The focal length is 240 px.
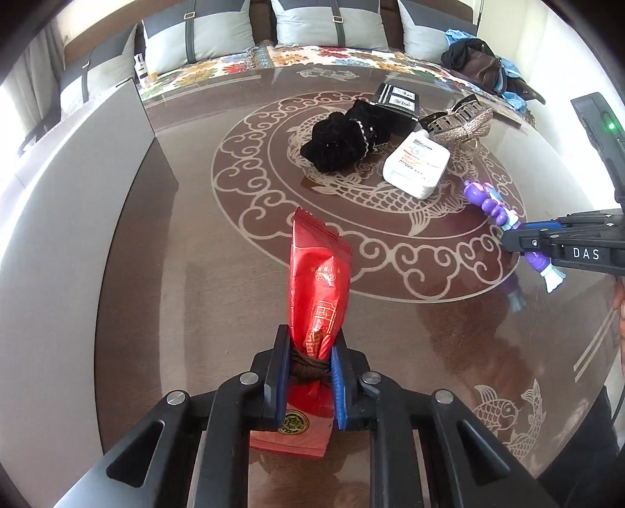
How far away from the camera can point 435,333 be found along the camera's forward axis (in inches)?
5.28

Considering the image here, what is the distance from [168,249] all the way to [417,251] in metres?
0.18

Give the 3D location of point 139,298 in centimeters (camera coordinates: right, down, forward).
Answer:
(-12.0, 2.0, 14.3)

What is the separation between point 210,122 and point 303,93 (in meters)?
0.14

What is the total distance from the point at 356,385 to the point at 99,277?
0.20 m

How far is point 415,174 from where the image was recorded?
0.17m

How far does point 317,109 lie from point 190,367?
0.31 meters

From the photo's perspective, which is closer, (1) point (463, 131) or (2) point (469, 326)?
(2) point (469, 326)

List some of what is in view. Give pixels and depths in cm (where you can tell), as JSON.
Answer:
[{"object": "red packet", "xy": [318, 288], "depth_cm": 10.9}, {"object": "floral cover", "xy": [218, 68]}]

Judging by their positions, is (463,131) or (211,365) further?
(463,131)

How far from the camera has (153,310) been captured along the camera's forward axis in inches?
5.50

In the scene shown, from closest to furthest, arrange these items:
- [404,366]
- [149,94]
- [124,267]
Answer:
[404,366] < [124,267] < [149,94]

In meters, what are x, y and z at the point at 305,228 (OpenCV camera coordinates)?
(0.000, -0.021, 0.116)

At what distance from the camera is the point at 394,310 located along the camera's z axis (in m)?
0.14

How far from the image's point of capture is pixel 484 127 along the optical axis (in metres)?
0.18

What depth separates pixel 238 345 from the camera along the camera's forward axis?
0.13 meters

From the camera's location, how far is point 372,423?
0.208 feet

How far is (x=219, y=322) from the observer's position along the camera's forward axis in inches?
5.43
